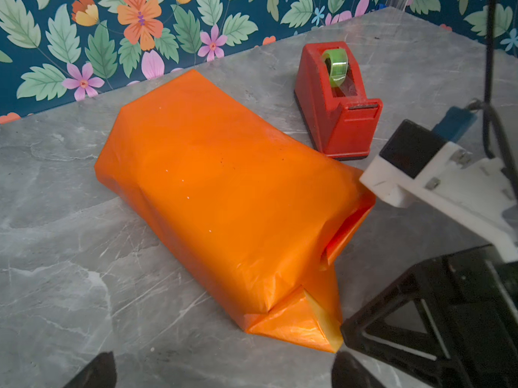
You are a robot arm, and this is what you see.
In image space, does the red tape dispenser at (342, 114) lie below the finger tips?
No.

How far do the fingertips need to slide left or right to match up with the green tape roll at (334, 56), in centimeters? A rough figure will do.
Looks like 14 centimeters to the right.

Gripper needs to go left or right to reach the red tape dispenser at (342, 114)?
The red tape dispenser at (342, 114)? right.

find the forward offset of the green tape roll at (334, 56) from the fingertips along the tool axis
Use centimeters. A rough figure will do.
30 centimeters along the approach axis.

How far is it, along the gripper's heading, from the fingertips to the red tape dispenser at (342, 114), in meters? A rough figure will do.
The red tape dispenser at (342, 114): 0.23 meters.

